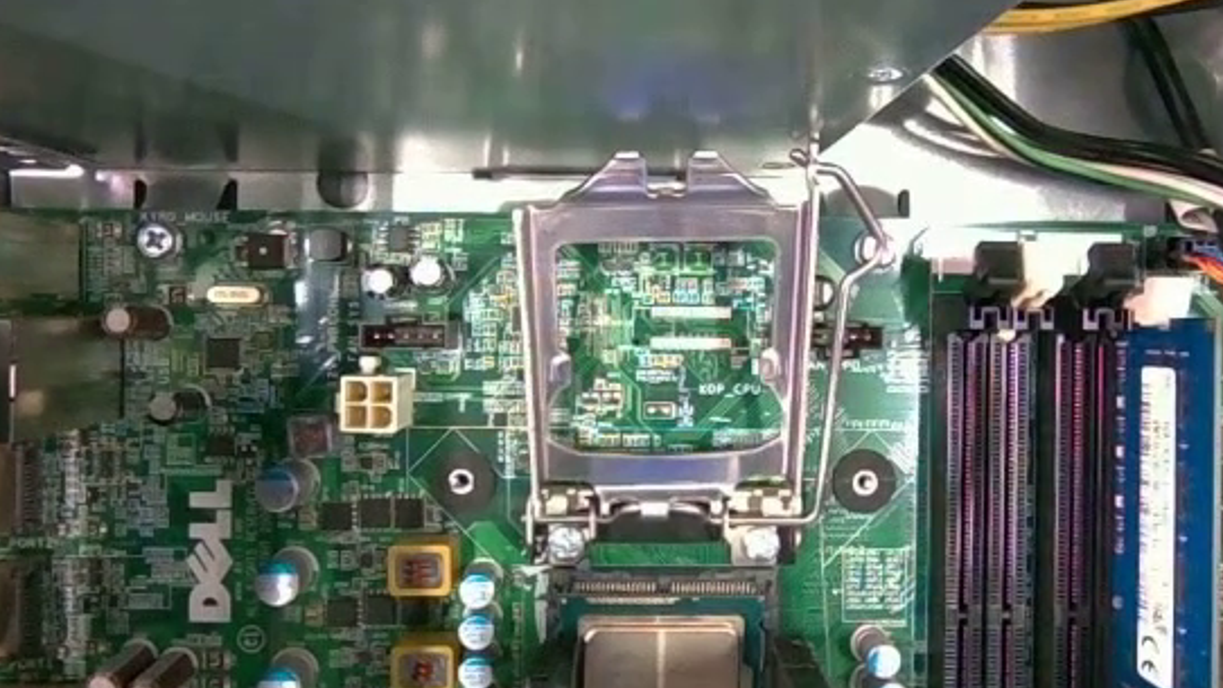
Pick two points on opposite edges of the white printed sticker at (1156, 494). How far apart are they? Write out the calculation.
True span ≈ 5.3 cm
Edge pixels: (1155, 684), (1158, 368)
Apparent span = √((1158 − 1155)² + (684 − 368)²) = 316 px
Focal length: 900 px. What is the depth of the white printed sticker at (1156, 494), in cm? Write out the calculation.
Distance = focal length × true span ÷ apparent span = 900 × 5.3 ÷ 316 = 15.1 cm
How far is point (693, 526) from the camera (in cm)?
16.5
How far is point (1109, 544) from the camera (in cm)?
16.3
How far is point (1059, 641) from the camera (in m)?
0.164
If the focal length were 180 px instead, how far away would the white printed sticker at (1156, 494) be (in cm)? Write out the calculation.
Distance = focal length × true span ÷ apparent span = 180 × 5.3 ÷ 316 = 3.0 cm
